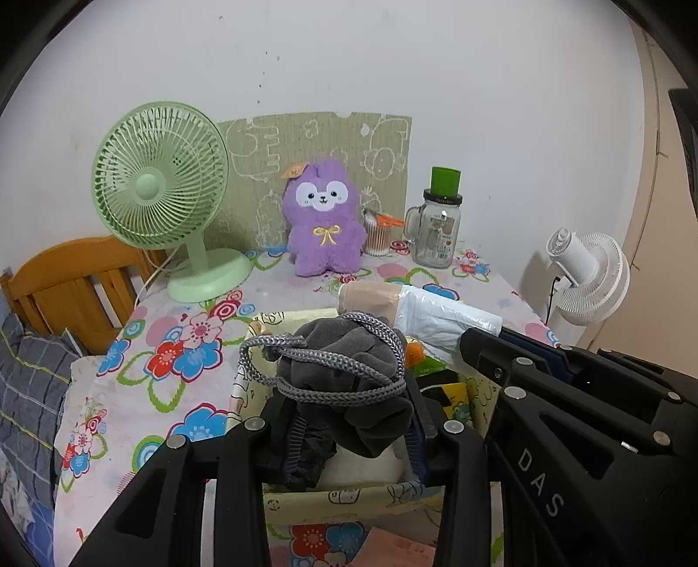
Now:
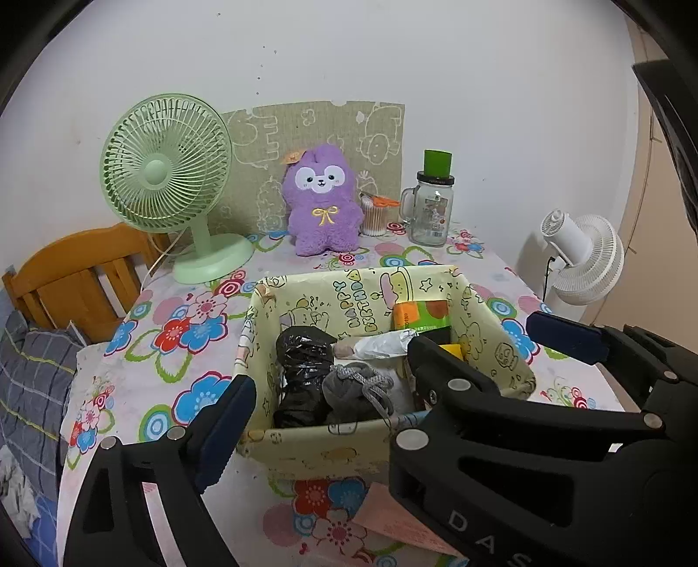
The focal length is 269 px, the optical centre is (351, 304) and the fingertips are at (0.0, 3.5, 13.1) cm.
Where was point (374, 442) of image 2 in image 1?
[377, 506]
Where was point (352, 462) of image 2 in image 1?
[352, 517]
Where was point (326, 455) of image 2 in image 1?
[326, 517]
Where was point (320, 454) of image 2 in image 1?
[320, 517]
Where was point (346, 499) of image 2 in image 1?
[344, 542]
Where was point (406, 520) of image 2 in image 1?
[405, 564]
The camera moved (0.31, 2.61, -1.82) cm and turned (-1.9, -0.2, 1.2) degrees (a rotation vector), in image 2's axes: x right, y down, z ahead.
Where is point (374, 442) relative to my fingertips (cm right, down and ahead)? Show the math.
In image 1: (377, 506)
Lens distortion: too large to triangulate
Depth by eye: about 13.1 cm
Right of the camera: about 1.3 cm
Down from the camera: about 7.4 cm
From the fingertips = (right, down, depth) - fingertips = (1.3, 7.4, 13.1) - (0.0, 3.5, 13.1) = (1.3, 3.9, 0.0) cm
If I closed now, would that point be between the fingertips? no
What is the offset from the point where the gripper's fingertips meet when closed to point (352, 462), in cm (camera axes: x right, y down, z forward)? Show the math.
In image 1: (352, 517)
Lens distortion: too large to triangulate
Depth by eye: about 14.9 cm
Right of the camera: about 0.1 cm
Down from the camera: about 10.0 cm
From the fingertips = (right, down, depth) - fingertips = (0.1, 10.0, 14.9) - (0.0, 3.5, 13.1) = (0.1, 6.5, 1.8) cm
If I closed now, would that point be between the fingertips? no
